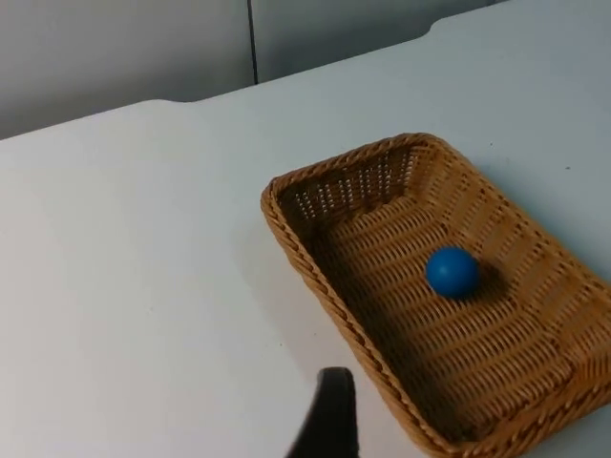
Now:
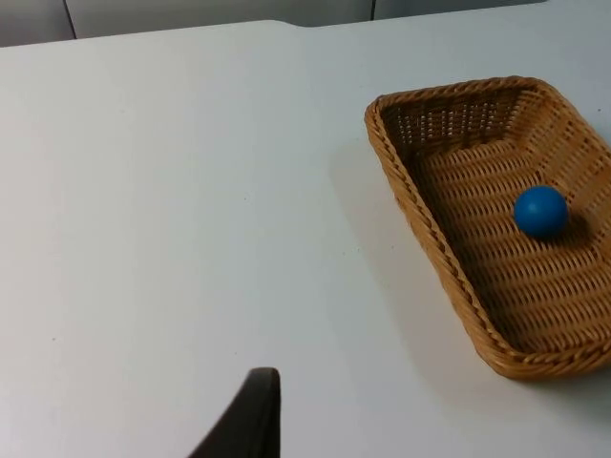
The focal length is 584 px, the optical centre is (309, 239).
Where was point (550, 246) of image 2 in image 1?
[468, 303]
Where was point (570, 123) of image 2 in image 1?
[464, 175]
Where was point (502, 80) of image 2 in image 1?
[391, 140]
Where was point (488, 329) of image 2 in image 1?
[421, 426]
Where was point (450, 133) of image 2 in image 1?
[351, 199]
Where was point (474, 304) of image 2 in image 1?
[403, 400]
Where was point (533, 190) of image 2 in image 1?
[440, 250]
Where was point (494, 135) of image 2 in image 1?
[394, 192]
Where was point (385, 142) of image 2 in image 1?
[285, 231]
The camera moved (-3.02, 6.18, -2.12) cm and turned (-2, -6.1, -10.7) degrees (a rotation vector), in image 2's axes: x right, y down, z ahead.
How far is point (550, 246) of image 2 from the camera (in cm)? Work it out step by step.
Same point in image 1: (468, 303)
Lens distortion: small
Corrected for the turn = (468, 303) rotated by (2, 6.1, 10.7) degrees = (522, 320)
Disparity in y = 320 − 246 = 74 px
Pixels from centre = 320 − 239 = 81 px
Depth = (focal length × move down − pixels from centre × move ahead) ÷ disparity = (584 × 6.18 − 81 × (-2.12)) ÷ 74 = (3609.12 − (-171.72)) ÷ 74 = 3780.84 ÷ 74 = 51.1 cm
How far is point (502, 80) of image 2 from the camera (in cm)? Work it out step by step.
Same point in image 1: (391, 140)
Lens distortion: small
Corrected for the turn = (391, 140) rotated by (2, 6.1, 10.7) degrees = (476, 140)
Disparity in y = 140 − 80 = 60 px
Pixels from centre = 140 − 239 = -99 px
Depth = (focal length × move down − pixels from centre × move ahead) ÷ disparity = (584 × 6.18 − (-99) × (-2.12)) ÷ 60 = (3609.12 − 209.88) ÷ 60 = 3399.24 ÷ 60 = 56.7 cm
